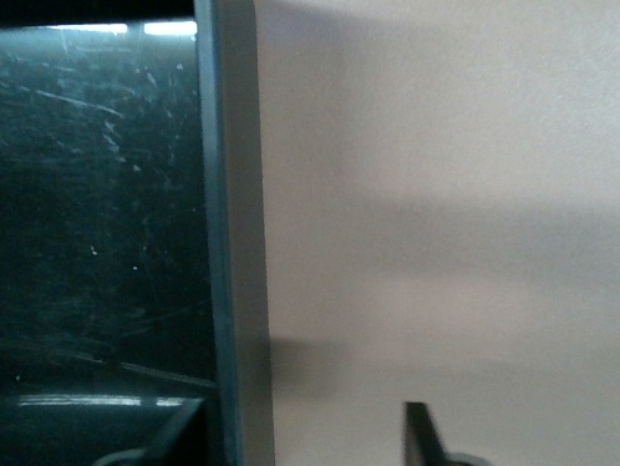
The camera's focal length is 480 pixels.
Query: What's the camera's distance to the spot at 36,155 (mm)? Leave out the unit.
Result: 194
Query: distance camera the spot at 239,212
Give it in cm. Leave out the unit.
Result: 10.3
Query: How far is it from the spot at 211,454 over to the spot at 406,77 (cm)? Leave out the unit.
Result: 18.4
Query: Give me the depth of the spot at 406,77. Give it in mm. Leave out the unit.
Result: 179
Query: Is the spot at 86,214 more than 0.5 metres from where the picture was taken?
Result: no
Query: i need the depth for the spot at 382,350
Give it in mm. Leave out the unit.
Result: 204
